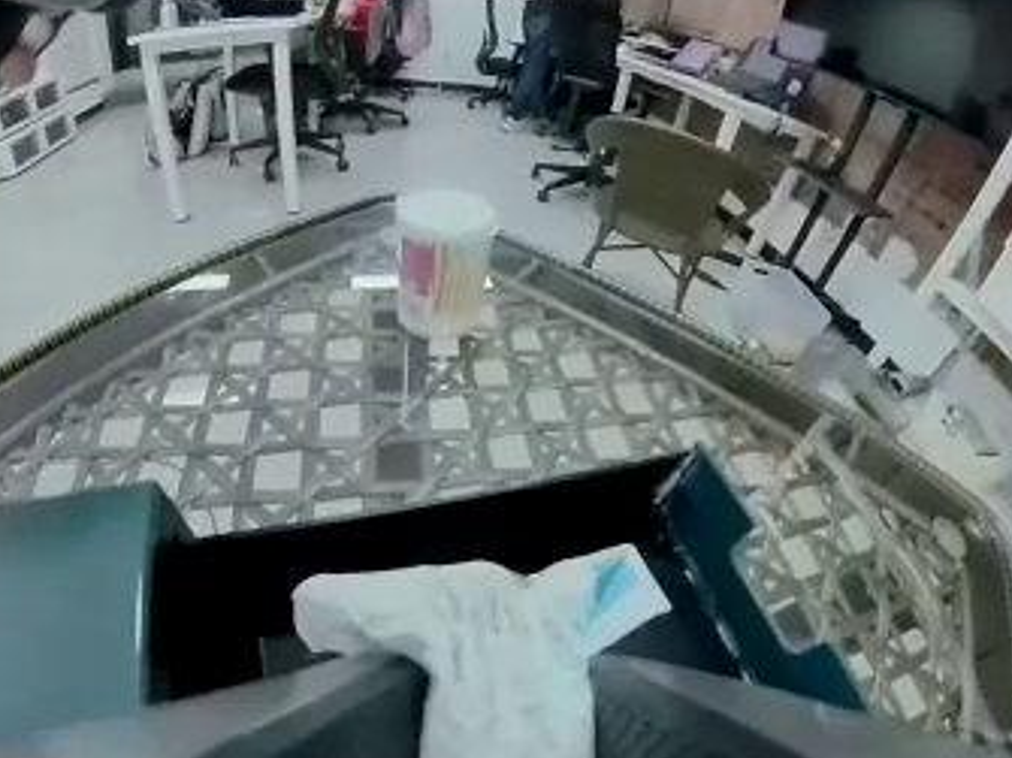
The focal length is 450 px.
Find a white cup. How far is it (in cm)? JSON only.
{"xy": [439, 267], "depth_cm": 23.2}
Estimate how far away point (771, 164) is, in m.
2.031
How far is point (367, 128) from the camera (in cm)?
268.1
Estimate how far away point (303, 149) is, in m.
2.318
